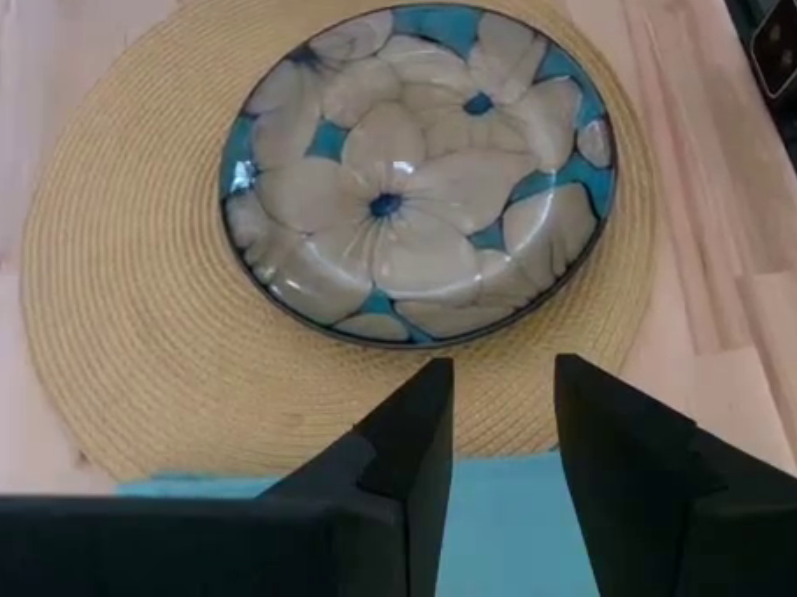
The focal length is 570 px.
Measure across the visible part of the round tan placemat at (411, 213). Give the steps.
Actual size: about 37.1 cm
Endpoints: (26, 228), (652, 205)
Size in pixels = sqrt((652 - 26)^2 + (228 - 205)^2) = 626 px
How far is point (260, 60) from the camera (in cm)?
37.1
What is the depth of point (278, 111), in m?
0.331
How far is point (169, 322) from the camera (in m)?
0.312
